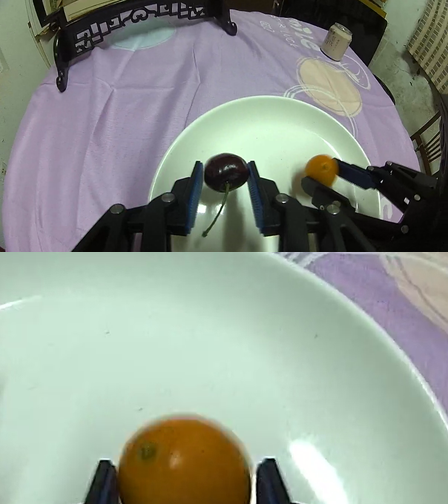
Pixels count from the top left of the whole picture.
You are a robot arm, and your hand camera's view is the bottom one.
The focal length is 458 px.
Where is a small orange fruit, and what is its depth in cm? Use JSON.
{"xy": [185, 493], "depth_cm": 9.8}
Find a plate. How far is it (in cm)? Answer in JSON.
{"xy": [122, 288], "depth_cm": 18.0}
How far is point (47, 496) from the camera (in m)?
0.147
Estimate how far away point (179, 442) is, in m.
0.103
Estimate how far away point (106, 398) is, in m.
0.167
